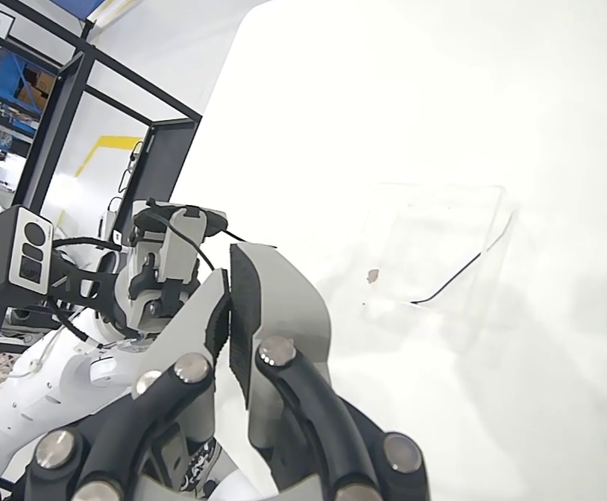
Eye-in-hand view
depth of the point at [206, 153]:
58.5 cm.
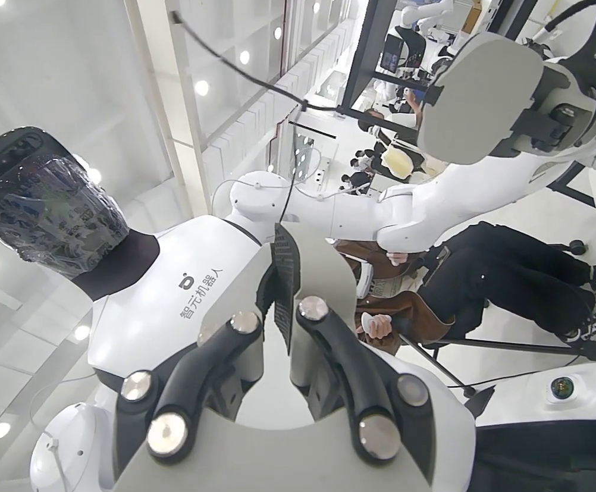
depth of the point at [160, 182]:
331.1 cm.
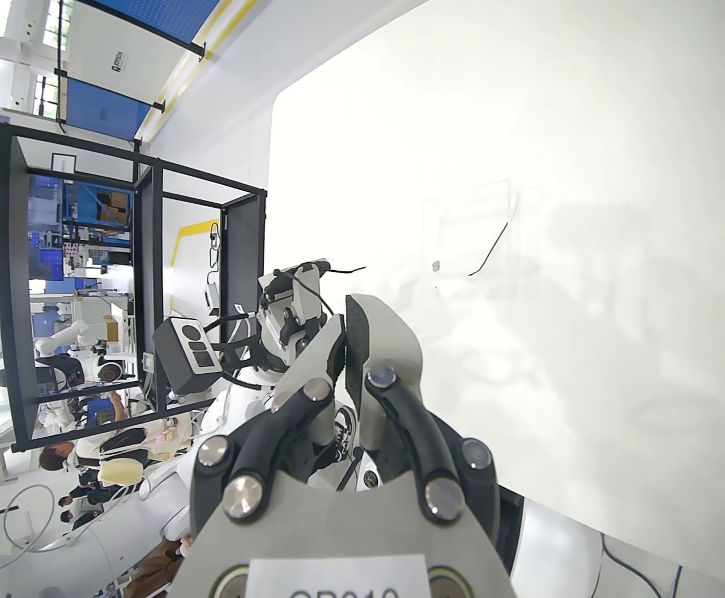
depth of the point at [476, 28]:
30.6 cm.
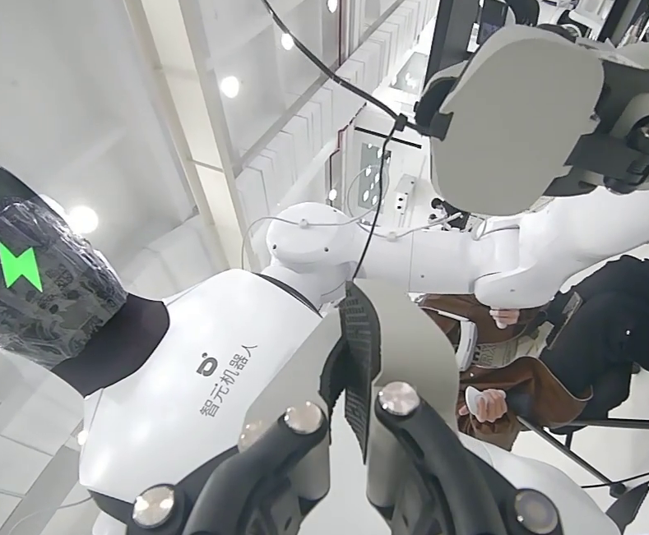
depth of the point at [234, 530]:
6.3 cm.
